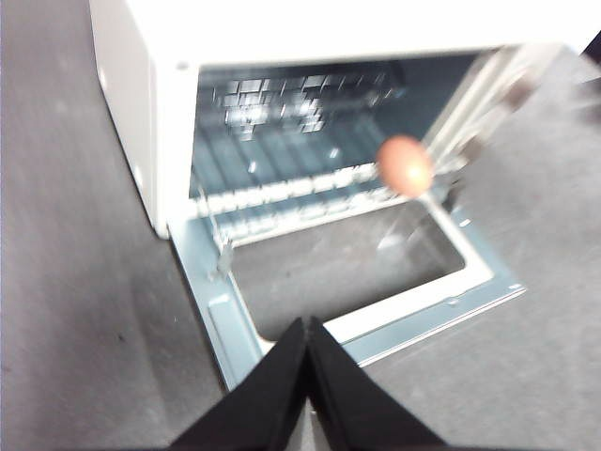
depth to the spot at pixel x=392, y=214: 48.6 centimetres
the spot at pixel x=429, y=383 camera distance: 37.8 centimetres
depth reading for the spot at pixel x=525, y=77: 39.2 centimetres
3D dist the spot at pixel x=274, y=57 to the spot at pixel x=224, y=227: 17.7 centimetres
the spot at pixel x=274, y=57 depth: 24.5 centimetres
the spot at pixel x=346, y=178 camera range: 42.6 centimetres
distance between the spot at pixel x=429, y=383 and the spot at pixel x=346, y=178: 20.5 centimetres
